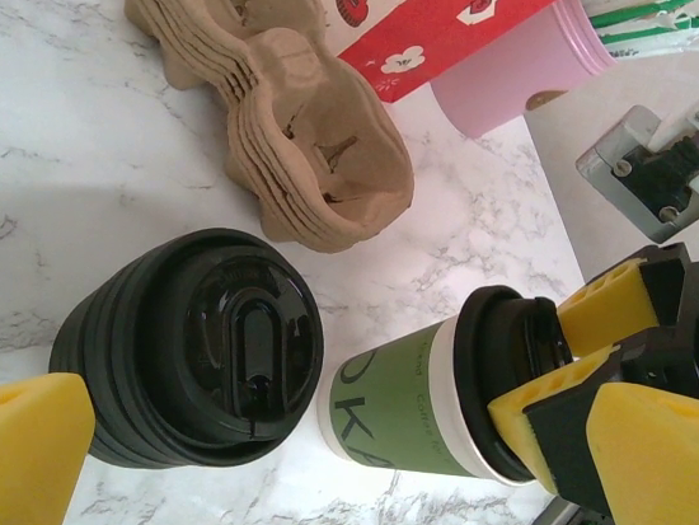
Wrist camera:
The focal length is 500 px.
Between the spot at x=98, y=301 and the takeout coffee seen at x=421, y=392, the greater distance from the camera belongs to the takeout coffee seen at x=421, y=392.
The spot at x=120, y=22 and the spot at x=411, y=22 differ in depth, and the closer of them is the spot at x=120, y=22.
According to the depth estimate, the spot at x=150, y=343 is 16.1 cm from the camera.
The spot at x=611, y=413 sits 8.9 cm from the camera.
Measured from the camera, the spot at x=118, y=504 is 21.1 cm away.
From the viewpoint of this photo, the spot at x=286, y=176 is 24.6 cm away.
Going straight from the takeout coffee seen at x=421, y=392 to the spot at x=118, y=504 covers 14.0 cm.
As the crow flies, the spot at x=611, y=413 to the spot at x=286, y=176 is 18.8 cm.
